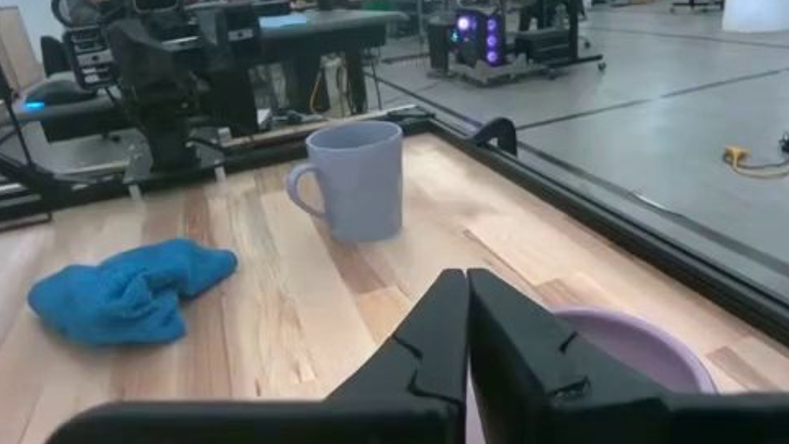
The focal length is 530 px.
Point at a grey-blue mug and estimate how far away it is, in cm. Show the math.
Location: (365, 192)
Opposite edges: (344, 125), (344, 240)
Size in the image = 240 - 125 = 115 px
Real size: about 11.4 cm
Depth = focal length * real size / size in the image = 530 * 11.4 / 115 = 52.5 cm
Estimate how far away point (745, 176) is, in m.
2.651
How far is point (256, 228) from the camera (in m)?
0.560
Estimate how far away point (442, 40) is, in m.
5.241
